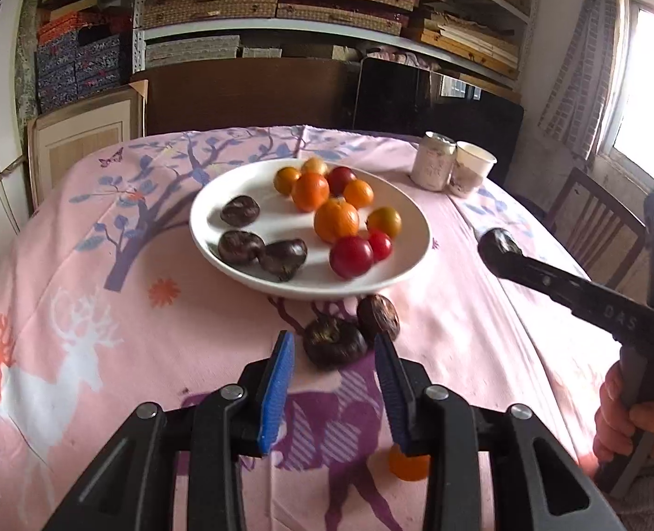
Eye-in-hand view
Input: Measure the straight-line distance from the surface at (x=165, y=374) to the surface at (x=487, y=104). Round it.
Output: Approximately 156 centimeters.
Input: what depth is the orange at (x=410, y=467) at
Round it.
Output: It's 13 centimeters away.
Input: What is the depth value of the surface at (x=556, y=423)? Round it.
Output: Depth: 16 centimeters.
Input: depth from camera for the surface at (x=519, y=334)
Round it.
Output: 24 centimeters or so.
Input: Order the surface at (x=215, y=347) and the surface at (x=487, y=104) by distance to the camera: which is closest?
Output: The surface at (x=215, y=347) is nearer.
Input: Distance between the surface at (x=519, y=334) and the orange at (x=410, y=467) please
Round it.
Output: Around 19 centimeters.
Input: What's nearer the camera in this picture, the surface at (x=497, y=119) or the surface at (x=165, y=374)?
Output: The surface at (x=165, y=374) is in front.
